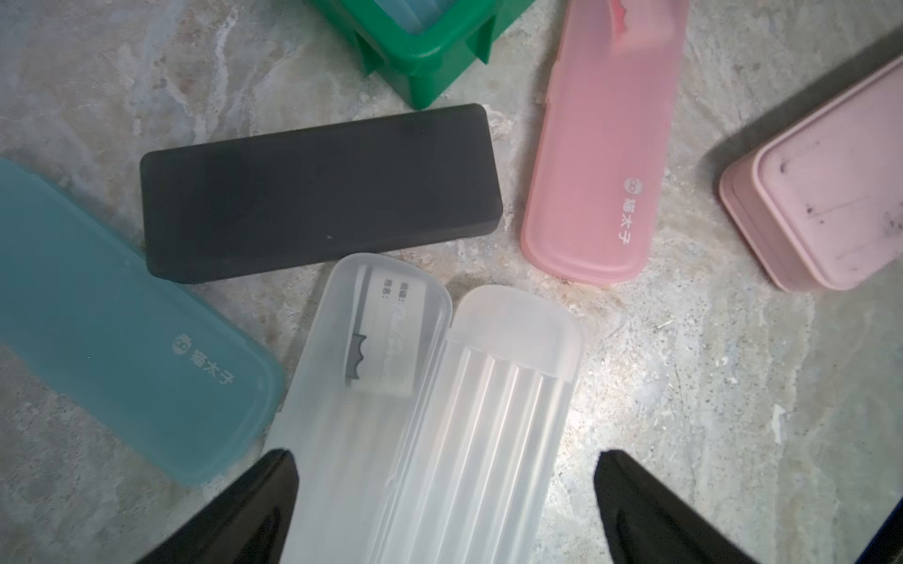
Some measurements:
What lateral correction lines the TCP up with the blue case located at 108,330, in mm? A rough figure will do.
left by 188
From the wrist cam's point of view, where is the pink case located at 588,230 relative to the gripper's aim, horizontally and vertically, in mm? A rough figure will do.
right by 87 and up by 28
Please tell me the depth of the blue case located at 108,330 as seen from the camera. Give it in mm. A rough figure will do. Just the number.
175
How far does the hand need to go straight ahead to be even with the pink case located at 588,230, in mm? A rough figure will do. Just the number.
125
